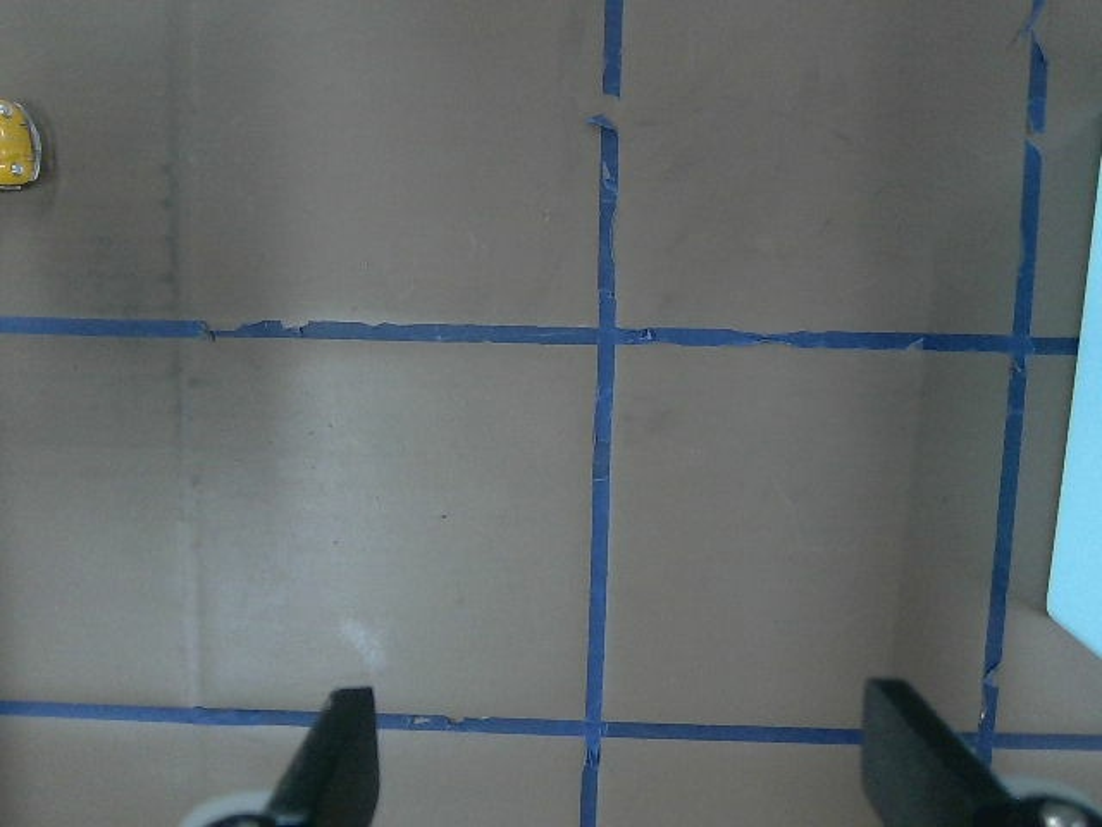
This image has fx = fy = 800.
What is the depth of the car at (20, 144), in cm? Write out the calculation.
Physical size ≈ 4.7 cm
Endpoints: (20, 105), (20, 188)
Apparent size = 188 - 105 = 83 px
Distance from the camera = focal length × physical size / apparent size = 800 × 4.7 / 83 = 45.3 cm
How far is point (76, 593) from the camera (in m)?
0.490
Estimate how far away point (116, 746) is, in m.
0.501
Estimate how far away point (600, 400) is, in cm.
46.6
